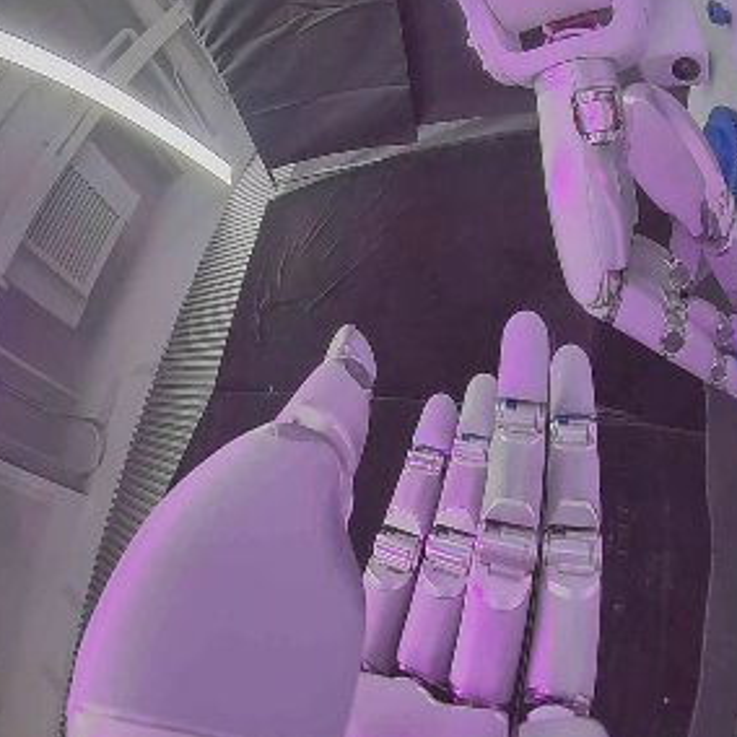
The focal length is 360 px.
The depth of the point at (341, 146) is 1.26 m.
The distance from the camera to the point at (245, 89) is 1.12 m.
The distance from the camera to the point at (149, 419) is 1.39 m.
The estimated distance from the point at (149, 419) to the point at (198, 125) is 1.79 m.
